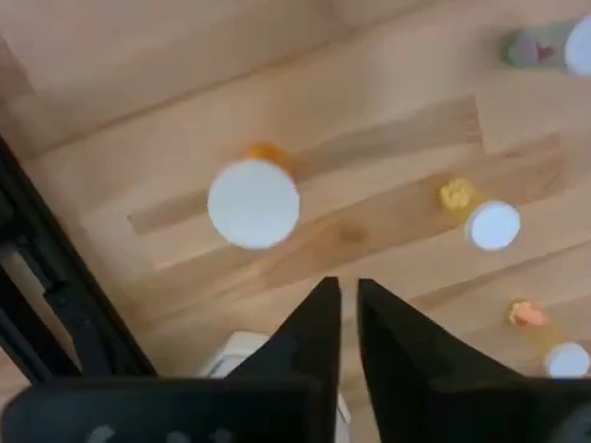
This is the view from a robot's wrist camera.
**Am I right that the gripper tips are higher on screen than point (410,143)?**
No.

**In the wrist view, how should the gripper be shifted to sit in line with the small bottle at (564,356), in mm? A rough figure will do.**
147 millimeters right and 106 millimeters down.

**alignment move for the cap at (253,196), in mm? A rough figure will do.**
40 millimeters left and 1 millimeter up.

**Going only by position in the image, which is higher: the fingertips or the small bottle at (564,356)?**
The fingertips are higher in the image.

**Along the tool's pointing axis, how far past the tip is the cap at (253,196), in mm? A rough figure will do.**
About 94 millimeters.

